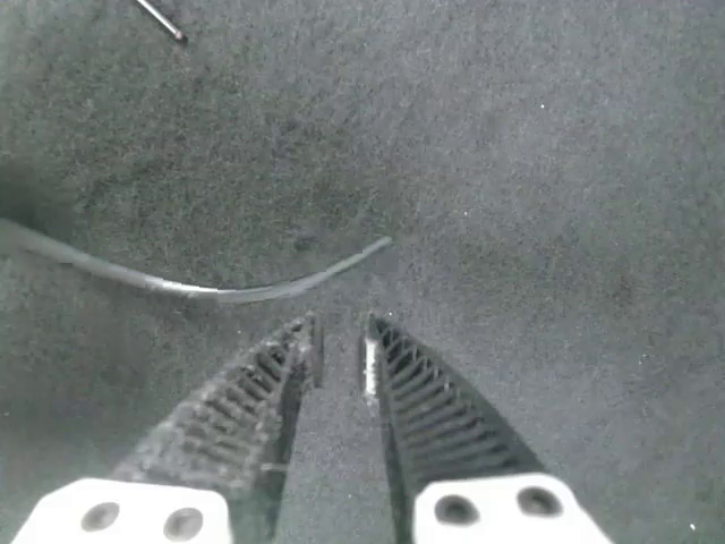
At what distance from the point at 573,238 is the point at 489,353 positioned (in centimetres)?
5.1

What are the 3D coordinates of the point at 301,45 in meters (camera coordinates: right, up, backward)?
(-0.018, 0.071, -0.169)

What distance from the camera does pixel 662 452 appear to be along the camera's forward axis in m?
0.20

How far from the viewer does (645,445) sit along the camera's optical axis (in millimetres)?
202

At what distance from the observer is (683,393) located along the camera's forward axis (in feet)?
0.65

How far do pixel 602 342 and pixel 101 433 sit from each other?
193mm

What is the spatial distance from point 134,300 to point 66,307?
0.03 metres

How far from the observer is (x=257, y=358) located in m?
0.11

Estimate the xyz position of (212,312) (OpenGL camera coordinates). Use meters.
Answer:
(-0.053, -0.018, -0.188)

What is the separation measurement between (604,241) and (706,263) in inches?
1.52

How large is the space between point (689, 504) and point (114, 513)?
225 mm

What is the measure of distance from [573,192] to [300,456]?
0.14 meters

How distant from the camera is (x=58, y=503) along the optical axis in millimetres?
76

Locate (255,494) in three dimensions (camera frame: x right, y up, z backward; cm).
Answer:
(-1.6, -3.7, -8.4)

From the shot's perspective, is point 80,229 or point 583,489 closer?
point 80,229

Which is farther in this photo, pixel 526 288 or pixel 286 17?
pixel 526 288

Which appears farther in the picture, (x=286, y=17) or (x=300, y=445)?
(x=300, y=445)

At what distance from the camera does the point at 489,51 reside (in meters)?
0.17

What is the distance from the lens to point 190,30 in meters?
0.17

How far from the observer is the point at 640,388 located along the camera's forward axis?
0.20 m

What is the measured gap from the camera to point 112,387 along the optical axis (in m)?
0.19
